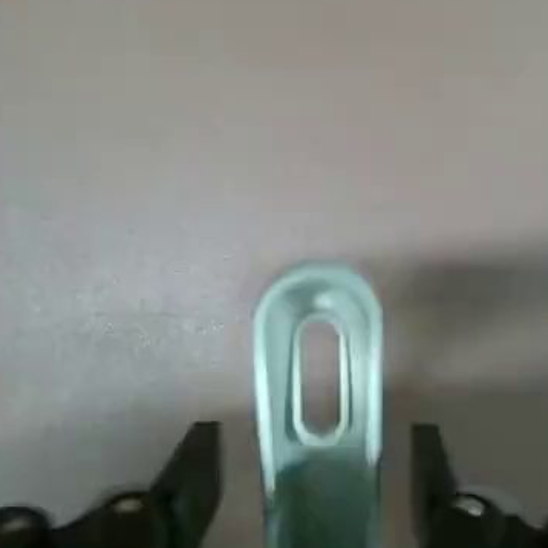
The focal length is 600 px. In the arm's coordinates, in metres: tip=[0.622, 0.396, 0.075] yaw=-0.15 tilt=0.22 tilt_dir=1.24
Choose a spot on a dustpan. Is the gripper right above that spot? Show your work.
Dustpan: pixel (323, 470)
Going straight down, the gripper lands at: (317, 450)
Gap right in the picture ≈ 0.002 m
Gap up in the picture ≈ -0.004 m
Picture right, in the arm's axes = (cos(yaw), sin(yaw)) = (cos(-0.15), sin(-0.15)) = (0.989, -0.149)
Picture up, in the arm's axes = (-sin(yaw), cos(yaw)) = (0.149, 0.989)
Move = gap right × picture right + gap up × picture up = 0.002 × (0.989, -0.149) + (-0.004) × (0.149, 0.989) = (0.001, -0.004) m
Goal = tip + move = (0.622, 0.396) + (0.001, -0.004) = (0.623, 0.392) m
Distance to move = √(0.001² + (-0.004)²) = 0.004 m
Lined up (within 0.02 m)? 0.004 < 0.02, so yes
